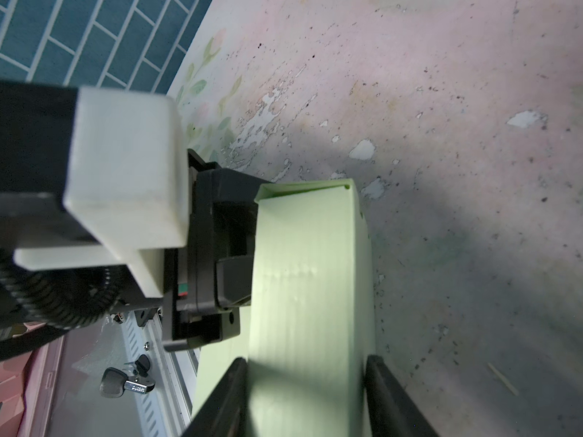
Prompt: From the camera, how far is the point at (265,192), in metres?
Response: ~0.110 metres.

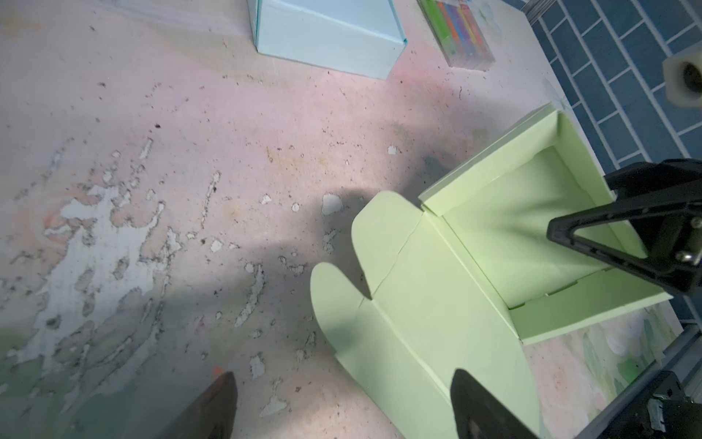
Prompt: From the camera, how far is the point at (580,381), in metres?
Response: ~0.281 metres.

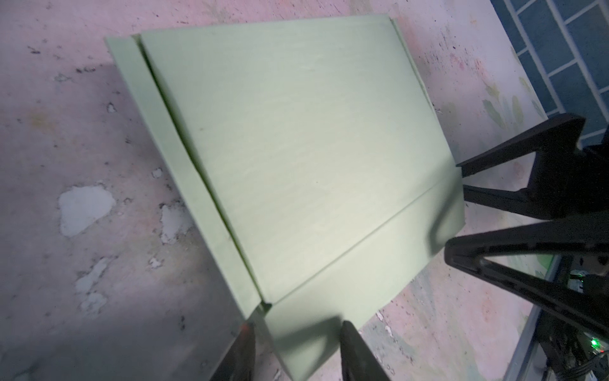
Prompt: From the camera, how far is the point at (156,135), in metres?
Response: ~0.074 metres.

